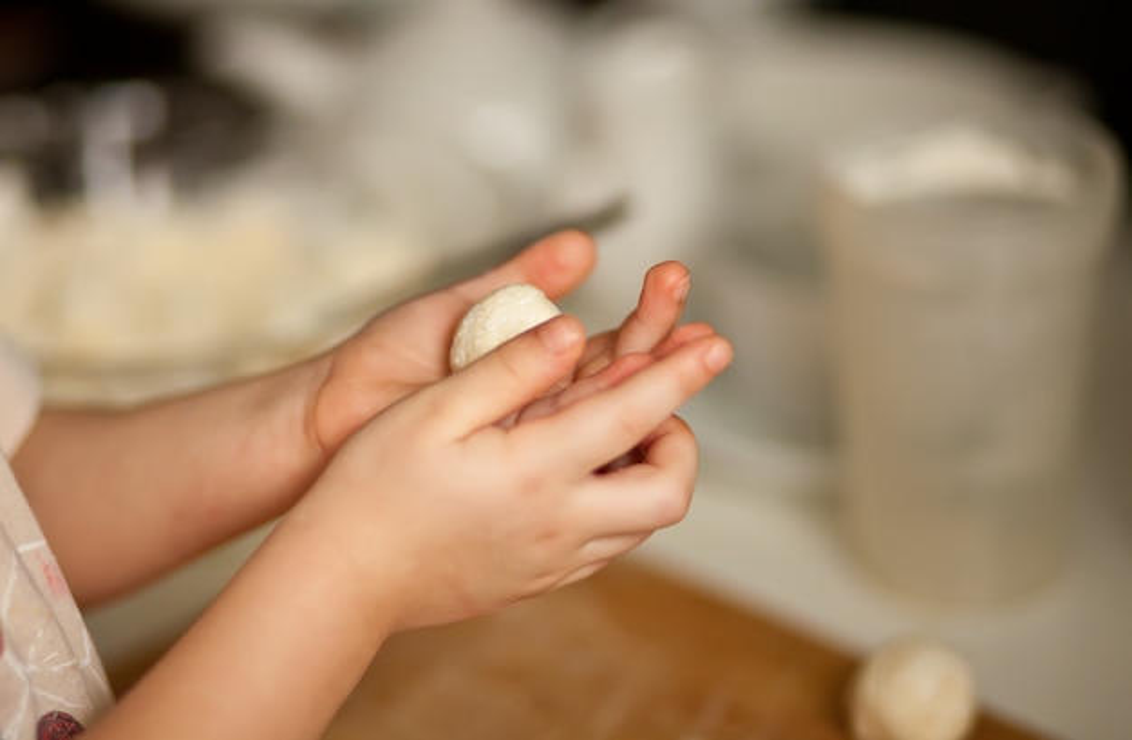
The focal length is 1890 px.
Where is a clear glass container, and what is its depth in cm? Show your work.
Position in the image: (966, 344)
Opposite edges: (948, 601), (981, 120)
Size in pixels = √((981 − 948)² + (601 − 120)²) = 482 px
True size ≈ 17.6 cm
Distance from the camera = focal length × true size ÷ size in pixels = 1890 × 17.6 ÷ 482 = 69.0 cm
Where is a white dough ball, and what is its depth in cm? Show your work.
Position in the image: (499, 321)
Opposite edges: (449, 355), (545, 294)
Size in pixels = √((545 − 449)² + (355 − 294)²) = 114 px
True size ≈ 3.1 cm
Distance from the camera = focal length × true size ÷ size in pixels = 1890 × 3.1 ÷ 114 = 51.4 cm
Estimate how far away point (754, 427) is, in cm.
79.9
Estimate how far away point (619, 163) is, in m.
0.813
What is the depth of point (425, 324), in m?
0.536
